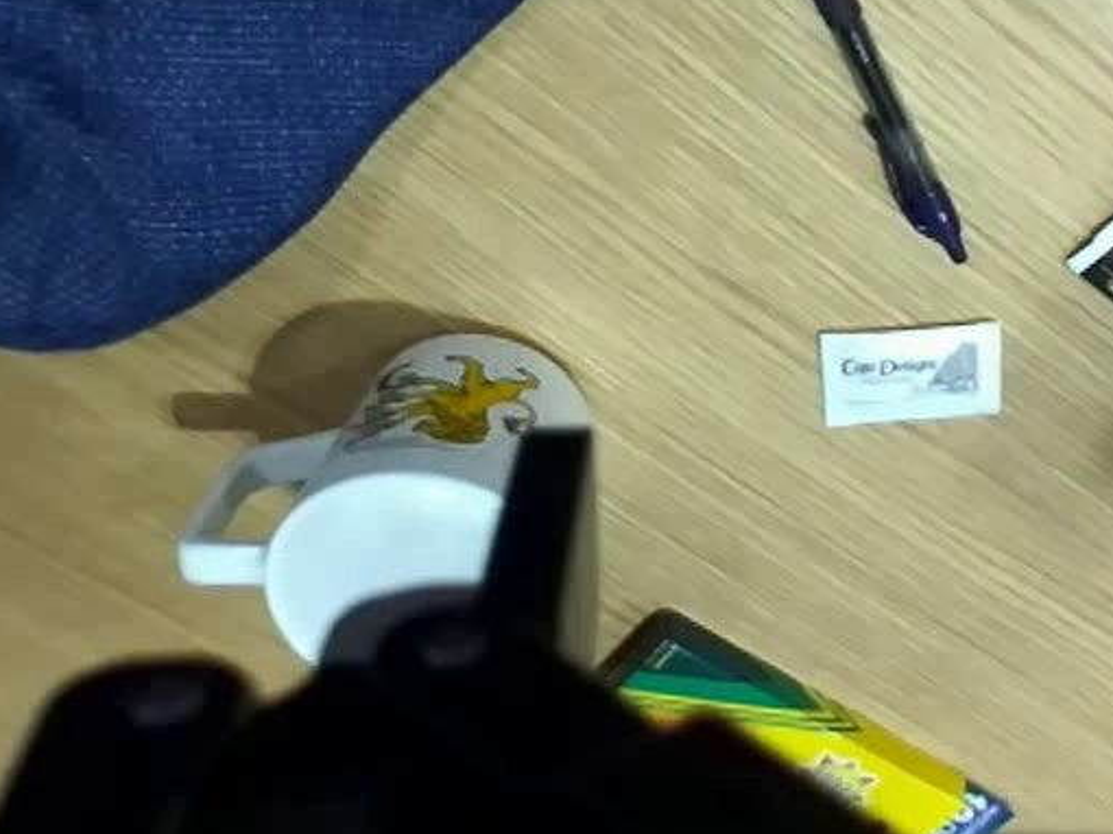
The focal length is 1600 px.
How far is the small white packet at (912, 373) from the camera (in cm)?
51.5
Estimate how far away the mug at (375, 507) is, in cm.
48.5
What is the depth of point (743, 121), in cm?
47.3
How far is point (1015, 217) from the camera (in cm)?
48.4
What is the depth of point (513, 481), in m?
0.142
